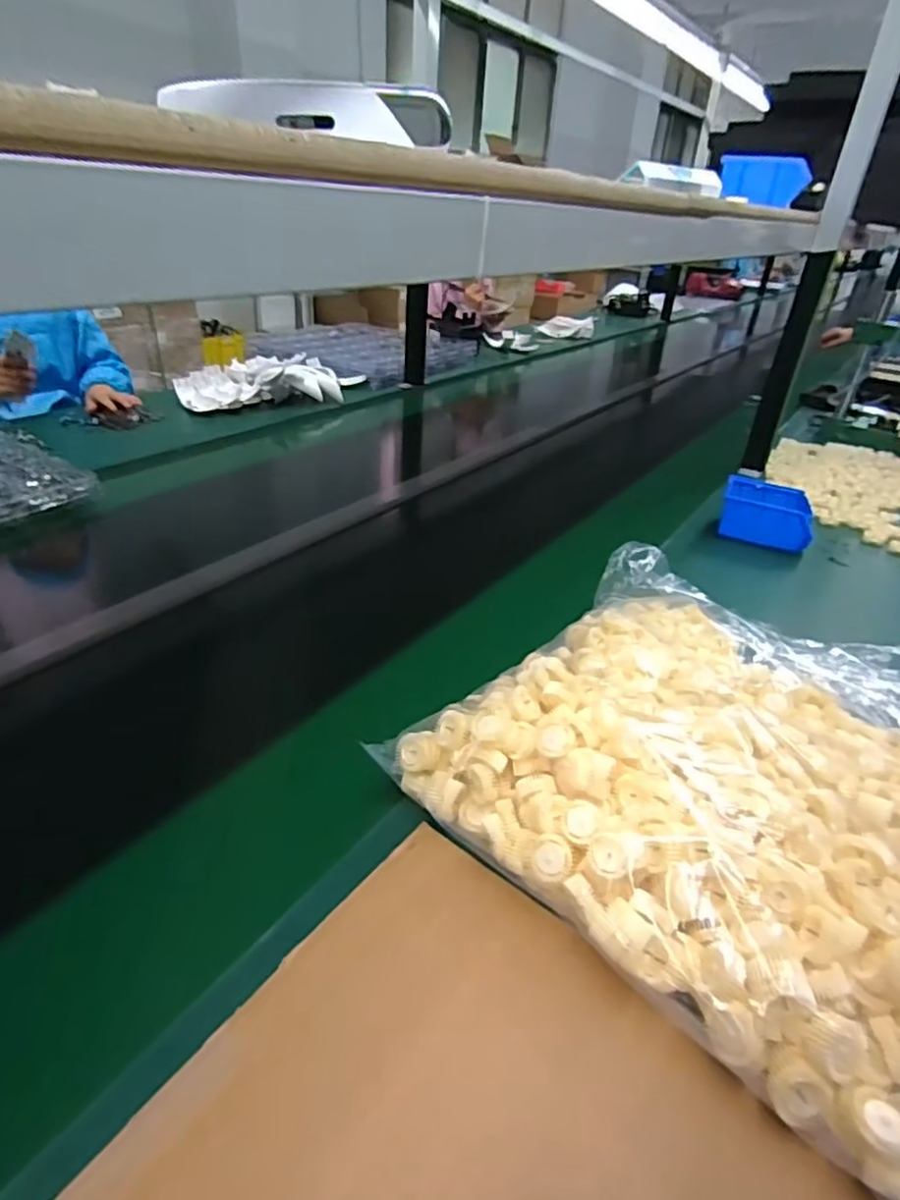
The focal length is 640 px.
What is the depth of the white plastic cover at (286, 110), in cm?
46.8
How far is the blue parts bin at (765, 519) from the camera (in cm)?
102.7
